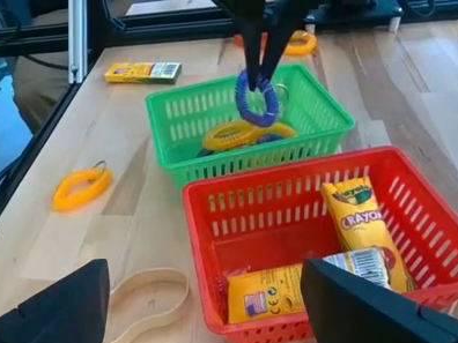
[request] A card covers exactly one half of the image, right or left. Which half must it be if the crayon packets at 353,220 is showing?
[reply] Left
[request] Which way should the red basket at 448,231 slide to get closer to the centre of the photo, right or left?
[reply] Left
[request] For the crayon packets at 353,220 to come late in a sideways sweep across the picture, which side should the sweep start on, left or right?
[reply] Left
